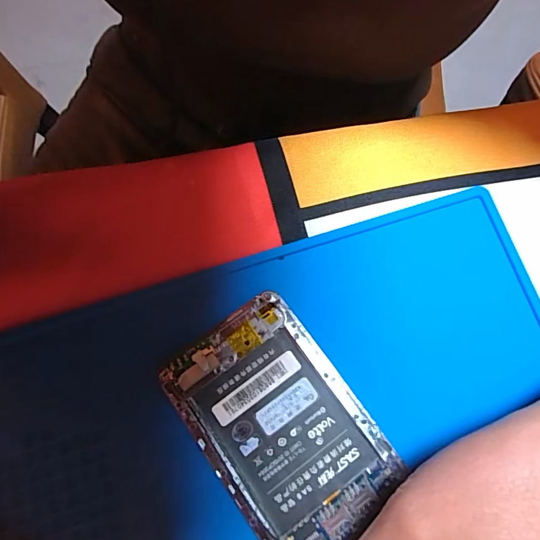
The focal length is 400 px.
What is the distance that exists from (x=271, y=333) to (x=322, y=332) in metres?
0.03

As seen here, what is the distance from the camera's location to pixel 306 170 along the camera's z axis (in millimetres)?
226

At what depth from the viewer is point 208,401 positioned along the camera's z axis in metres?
0.19

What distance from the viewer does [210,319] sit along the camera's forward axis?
0.670 feet

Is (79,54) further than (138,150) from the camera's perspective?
Yes

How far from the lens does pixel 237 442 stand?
7.34 inches

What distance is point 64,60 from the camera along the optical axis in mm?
1126

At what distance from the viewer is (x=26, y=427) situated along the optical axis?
7.97 inches

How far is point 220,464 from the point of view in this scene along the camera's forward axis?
182 mm

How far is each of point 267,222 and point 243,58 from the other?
0.461 feet

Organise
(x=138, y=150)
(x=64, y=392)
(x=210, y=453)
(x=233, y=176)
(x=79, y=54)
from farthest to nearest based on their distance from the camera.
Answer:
(x=79, y=54)
(x=138, y=150)
(x=233, y=176)
(x=64, y=392)
(x=210, y=453)

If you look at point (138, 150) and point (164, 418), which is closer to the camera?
point (164, 418)

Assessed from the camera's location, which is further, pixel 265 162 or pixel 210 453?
pixel 265 162

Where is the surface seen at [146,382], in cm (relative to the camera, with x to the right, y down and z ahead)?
(-5.9, 5.4, 20.0)

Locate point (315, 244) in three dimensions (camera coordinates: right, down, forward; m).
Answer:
(0.025, -0.014, 0.214)

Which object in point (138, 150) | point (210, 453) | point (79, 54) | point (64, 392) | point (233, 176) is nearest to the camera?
point (210, 453)

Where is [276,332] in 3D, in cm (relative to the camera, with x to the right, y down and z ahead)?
(0.4, 3.1, 19.7)

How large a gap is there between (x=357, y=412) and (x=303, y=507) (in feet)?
0.15

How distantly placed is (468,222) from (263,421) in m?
0.15

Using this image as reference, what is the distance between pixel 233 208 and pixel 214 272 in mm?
39

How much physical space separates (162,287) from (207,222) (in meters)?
0.04

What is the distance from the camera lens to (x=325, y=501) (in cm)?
17.5

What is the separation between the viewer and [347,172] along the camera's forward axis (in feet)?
0.73
